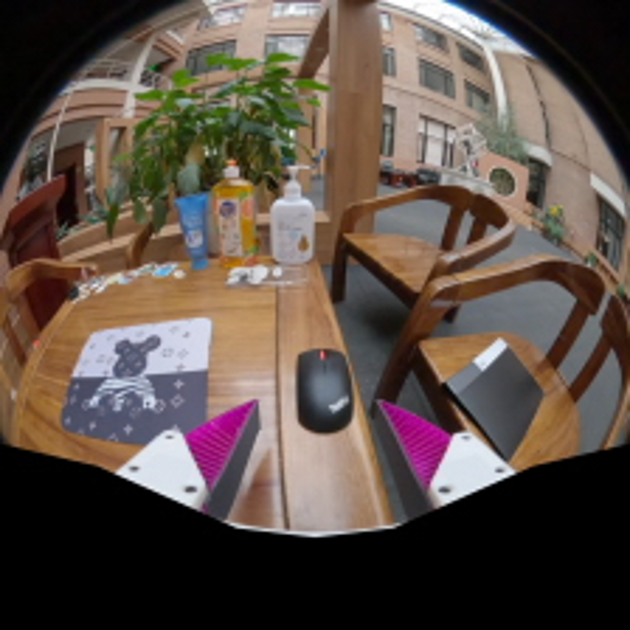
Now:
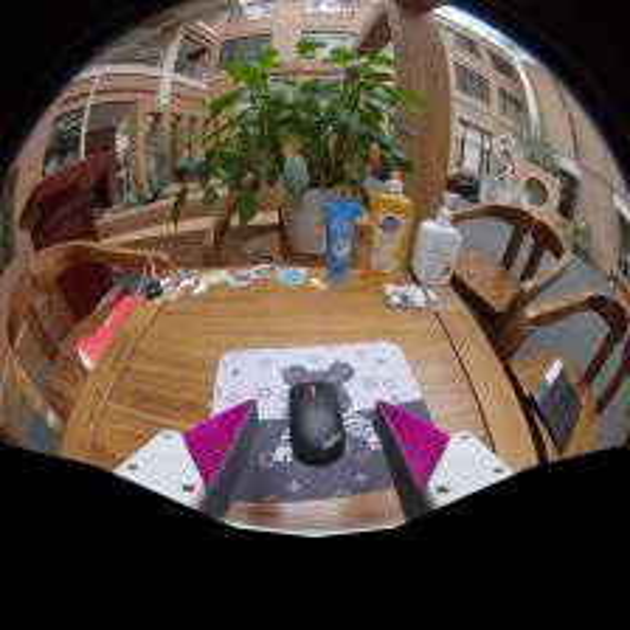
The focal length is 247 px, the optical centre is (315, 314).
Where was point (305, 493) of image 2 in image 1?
[95, 432]
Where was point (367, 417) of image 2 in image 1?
[151, 380]
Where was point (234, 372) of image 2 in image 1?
[92, 346]
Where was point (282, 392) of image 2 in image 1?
[110, 358]
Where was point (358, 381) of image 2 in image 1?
[160, 350]
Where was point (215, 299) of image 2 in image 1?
[106, 295]
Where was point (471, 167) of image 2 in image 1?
[432, 162]
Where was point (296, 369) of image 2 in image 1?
[124, 342]
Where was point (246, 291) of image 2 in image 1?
[127, 286]
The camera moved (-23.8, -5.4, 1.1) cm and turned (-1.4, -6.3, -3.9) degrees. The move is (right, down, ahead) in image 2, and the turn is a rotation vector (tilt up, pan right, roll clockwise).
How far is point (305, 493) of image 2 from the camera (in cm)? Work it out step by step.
Same point in image 1: (95, 432)
Lens distortion: too large to triangulate
Depth ≈ 18.9 cm
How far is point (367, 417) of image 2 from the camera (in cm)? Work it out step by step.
Same point in image 1: (151, 380)
Lens distortion: too large to triangulate
Depth ≈ 25.9 cm
